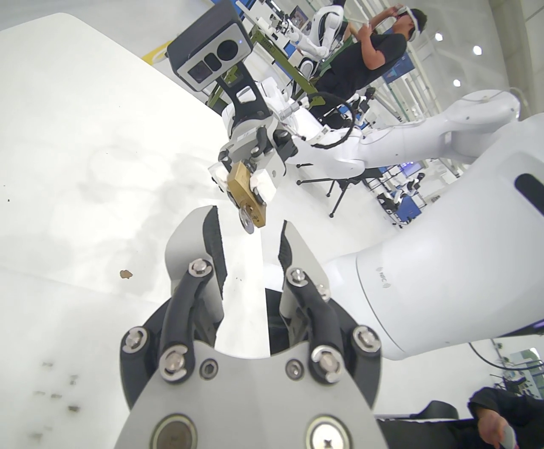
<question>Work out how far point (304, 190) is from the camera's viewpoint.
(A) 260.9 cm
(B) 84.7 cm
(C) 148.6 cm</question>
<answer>A</answer>
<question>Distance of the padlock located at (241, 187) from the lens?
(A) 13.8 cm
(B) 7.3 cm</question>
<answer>A</answer>
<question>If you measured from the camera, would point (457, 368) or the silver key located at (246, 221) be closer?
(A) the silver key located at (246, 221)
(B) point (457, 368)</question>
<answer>A</answer>
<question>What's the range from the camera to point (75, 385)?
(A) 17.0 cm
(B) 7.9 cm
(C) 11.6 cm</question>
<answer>A</answer>
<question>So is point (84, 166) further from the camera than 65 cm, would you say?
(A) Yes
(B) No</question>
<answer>B</answer>
